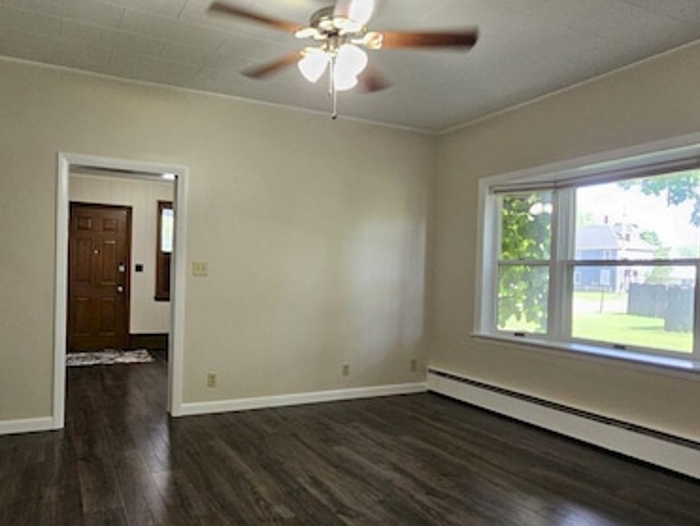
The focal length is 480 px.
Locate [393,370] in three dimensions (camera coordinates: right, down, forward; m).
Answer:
(0.39, 1.12, 5.09)

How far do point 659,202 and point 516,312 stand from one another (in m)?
1.46

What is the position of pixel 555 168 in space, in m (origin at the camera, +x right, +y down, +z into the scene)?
(1.60, -0.75, 4.27)

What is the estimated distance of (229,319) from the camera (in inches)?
162

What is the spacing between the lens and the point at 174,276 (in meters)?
3.86

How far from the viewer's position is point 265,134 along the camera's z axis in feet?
14.1

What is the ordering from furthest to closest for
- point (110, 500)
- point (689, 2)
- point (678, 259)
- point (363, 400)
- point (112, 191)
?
point (112, 191), point (363, 400), point (678, 259), point (689, 2), point (110, 500)

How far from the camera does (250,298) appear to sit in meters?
4.23

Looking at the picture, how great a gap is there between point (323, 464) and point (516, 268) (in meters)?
2.73

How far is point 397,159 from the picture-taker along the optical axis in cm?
512

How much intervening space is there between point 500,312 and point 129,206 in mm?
5150

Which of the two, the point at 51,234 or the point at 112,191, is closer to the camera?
the point at 51,234

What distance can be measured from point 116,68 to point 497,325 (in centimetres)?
405

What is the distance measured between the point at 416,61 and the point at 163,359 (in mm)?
4867

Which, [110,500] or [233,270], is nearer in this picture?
[110,500]

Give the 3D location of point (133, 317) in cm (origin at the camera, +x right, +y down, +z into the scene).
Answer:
(-324, 81, 671)

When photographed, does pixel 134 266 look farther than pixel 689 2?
Yes

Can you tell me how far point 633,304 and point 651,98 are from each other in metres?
1.47

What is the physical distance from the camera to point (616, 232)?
4163mm

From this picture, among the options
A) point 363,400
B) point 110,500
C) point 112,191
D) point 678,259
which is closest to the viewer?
point 110,500

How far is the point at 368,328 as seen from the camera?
4.91 meters

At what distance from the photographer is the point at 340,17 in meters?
2.44

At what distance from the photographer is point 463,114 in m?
4.78
